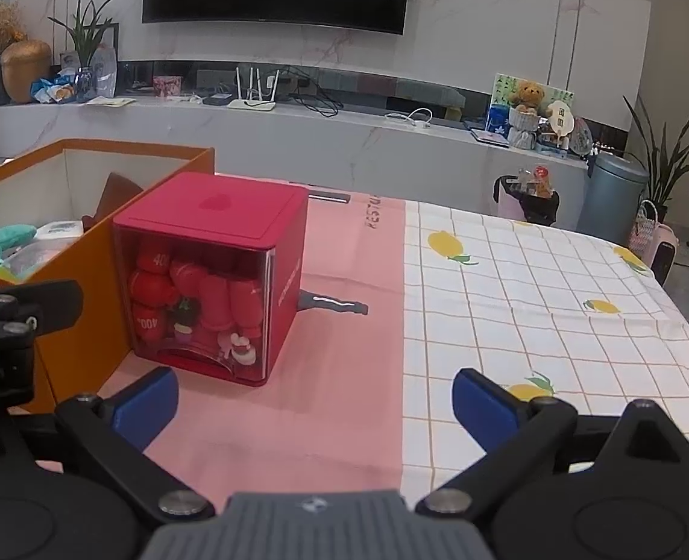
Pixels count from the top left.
- pixel <392, 409> depth (metres): 0.30
- nearer of pixel <351, 169> and pixel <41, 181>: pixel <41, 181>
- distance from camera to pixel <281, 58> (metres): 1.81
- camera-to-pixel <119, 12> distance (metres): 1.71
